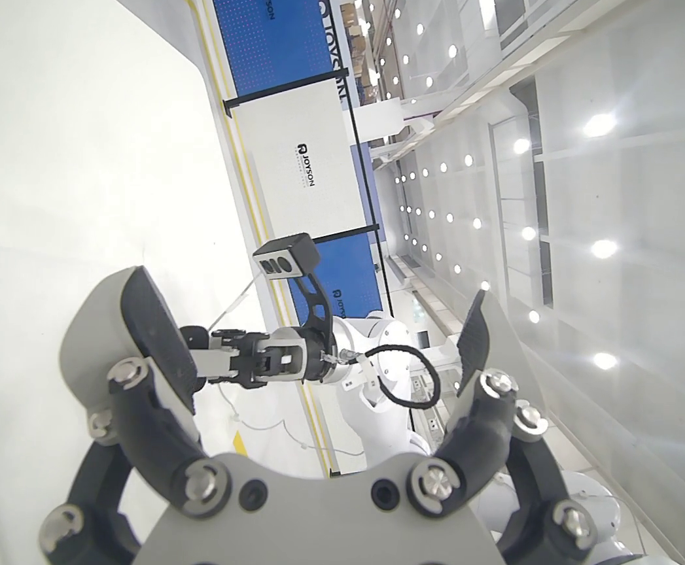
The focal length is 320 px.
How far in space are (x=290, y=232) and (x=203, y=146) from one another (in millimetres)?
2583

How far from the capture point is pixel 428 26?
269.45 inches

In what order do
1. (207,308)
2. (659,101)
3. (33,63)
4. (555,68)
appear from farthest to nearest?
(555,68) → (659,101) → (207,308) → (33,63)

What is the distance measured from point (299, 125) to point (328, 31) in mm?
785

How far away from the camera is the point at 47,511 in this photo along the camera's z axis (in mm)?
171

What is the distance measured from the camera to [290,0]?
7.989 ft

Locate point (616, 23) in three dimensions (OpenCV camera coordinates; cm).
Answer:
(395.4, -370.7, 412.8)

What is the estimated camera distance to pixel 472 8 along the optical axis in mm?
5882

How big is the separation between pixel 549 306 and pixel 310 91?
6.31 metres

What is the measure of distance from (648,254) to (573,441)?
399.6cm

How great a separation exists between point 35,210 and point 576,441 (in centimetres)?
840.7

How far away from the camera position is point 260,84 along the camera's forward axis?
264.5 centimetres

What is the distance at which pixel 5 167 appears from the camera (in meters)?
0.18

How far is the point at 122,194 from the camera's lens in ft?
0.96

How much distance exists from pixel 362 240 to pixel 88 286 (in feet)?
9.47

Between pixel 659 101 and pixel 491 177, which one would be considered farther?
pixel 491 177

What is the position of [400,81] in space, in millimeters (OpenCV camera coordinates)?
(1478, -5084, 7771)

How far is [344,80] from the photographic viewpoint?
2.67 meters

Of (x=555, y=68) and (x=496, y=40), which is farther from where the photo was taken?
(x=496, y=40)

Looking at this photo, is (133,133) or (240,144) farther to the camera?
(240,144)

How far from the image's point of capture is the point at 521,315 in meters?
7.07

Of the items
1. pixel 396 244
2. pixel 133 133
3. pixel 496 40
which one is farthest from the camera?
pixel 396 244

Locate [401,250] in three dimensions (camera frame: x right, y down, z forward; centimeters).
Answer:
(174.4, -94.2, 935.6)
